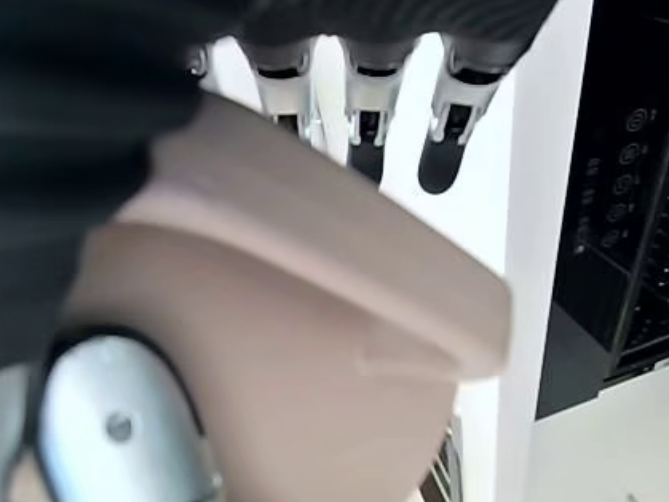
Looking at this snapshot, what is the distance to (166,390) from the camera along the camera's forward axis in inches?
5.16

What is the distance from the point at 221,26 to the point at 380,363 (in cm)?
12.0

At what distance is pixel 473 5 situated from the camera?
0.273 ft

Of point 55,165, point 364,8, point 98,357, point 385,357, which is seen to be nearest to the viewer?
point 55,165

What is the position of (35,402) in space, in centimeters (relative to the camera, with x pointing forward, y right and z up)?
(11.8, -7.2, -3.7)

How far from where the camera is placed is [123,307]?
13.1 cm

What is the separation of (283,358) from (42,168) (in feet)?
0.35

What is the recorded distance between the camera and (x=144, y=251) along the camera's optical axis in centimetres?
12.8

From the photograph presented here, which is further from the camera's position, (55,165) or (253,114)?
(253,114)

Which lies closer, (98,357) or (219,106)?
(219,106)

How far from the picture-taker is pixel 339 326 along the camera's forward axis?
5.99 inches

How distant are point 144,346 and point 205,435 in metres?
0.04

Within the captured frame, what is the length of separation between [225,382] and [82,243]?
87 mm

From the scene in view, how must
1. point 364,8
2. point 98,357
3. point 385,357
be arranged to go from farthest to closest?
point 385,357 > point 98,357 > point 364,8

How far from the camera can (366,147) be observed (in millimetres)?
166

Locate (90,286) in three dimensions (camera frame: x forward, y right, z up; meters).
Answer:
(0.126, -0.062, -0.009)

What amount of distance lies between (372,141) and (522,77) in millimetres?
120

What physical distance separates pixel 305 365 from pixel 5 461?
0.08m

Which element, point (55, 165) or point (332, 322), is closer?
point (55, 165)

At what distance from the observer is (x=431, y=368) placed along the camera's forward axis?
0.16m

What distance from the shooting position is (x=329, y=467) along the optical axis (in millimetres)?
171

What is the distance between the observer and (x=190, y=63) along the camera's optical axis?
64 mm

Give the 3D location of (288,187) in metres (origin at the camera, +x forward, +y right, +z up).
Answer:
(0.103, -0.010, 0.013)
